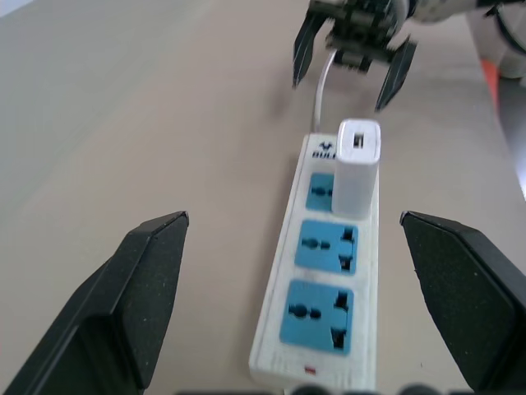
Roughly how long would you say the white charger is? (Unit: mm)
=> approximately 62 millimetres
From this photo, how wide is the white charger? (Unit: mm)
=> approximately 23 millimetres
